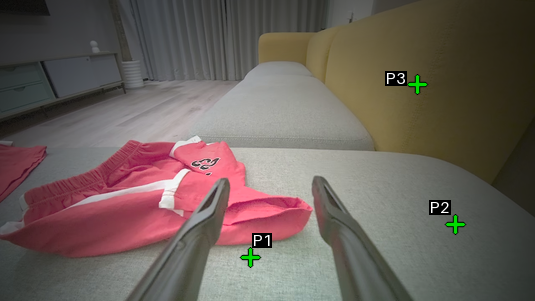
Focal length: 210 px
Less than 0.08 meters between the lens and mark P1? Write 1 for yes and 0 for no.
0

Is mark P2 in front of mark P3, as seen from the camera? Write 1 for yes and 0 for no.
1

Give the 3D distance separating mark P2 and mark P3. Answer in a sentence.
Measured point to point, mark P2 and mark P3 are 0.355 meters apart.

